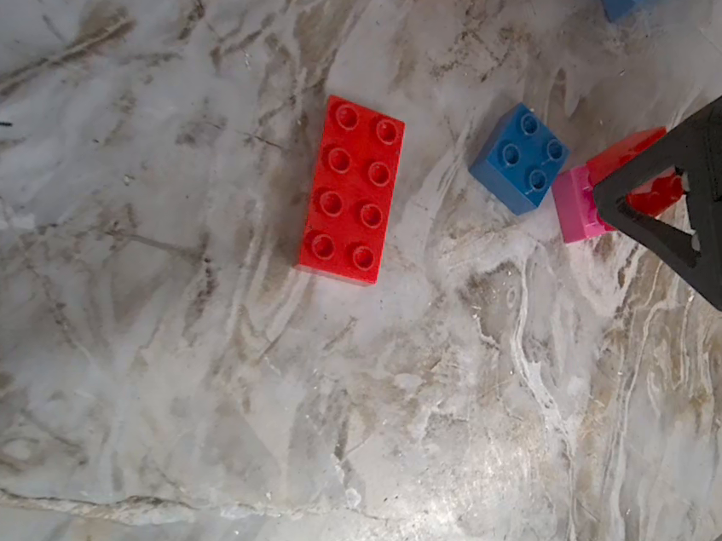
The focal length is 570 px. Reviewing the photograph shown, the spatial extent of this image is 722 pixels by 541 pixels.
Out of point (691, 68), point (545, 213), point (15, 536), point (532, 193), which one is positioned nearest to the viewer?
point (15, 536)

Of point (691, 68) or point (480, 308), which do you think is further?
point (691, 68)

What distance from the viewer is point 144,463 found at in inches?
9.07

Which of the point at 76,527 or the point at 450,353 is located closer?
the point at 76,527

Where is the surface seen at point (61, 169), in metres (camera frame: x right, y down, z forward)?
(-0.104, -0.031, 0.235)

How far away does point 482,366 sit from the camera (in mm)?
265

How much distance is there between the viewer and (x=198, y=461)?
0.234 m

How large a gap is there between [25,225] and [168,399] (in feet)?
0.244

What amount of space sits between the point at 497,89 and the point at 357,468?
0.177m

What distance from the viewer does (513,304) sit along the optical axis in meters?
0.271

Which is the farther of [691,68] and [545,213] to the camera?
[691,68]

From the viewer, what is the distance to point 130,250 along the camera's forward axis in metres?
0.237

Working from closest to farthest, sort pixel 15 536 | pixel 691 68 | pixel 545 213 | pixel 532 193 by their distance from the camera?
1. pixel 15 536
2. pixel 532 193
3. pixel 545 213
4. pixel 691 68

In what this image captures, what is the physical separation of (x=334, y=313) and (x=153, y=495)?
0.096m

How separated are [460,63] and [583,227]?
0.091 metres

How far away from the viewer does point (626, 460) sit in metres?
0.279

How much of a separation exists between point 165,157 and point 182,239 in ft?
0.097

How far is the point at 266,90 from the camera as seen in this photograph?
0.834 ft

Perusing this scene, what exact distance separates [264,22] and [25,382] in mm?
157

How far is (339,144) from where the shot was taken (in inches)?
9.42

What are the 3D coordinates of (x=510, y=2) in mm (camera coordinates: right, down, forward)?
(73, -117, 284)

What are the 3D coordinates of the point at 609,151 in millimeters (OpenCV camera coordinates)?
(114, -50, 256)

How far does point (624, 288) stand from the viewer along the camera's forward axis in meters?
0.286
